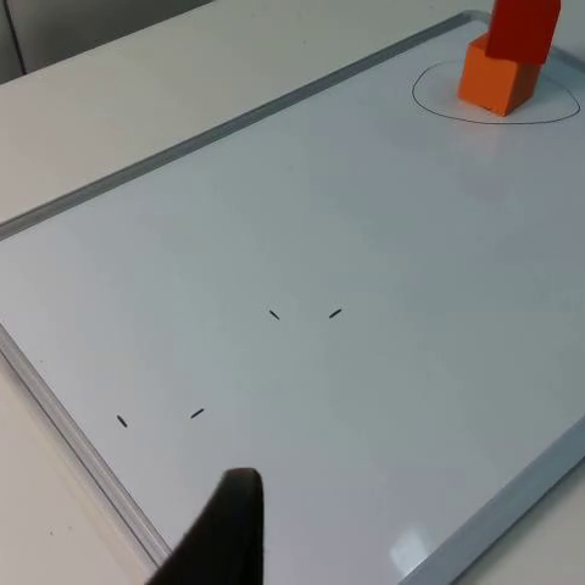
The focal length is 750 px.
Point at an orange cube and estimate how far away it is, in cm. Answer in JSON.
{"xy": [494, 84], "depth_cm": 64.8}
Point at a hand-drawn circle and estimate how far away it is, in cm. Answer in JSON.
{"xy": [434, 90], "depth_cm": 69.6}
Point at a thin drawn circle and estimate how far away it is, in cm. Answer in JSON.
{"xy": [546, 78], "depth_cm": 71.1}
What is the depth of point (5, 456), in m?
0.44
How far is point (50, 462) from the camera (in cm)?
43.7
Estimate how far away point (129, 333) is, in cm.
49.7
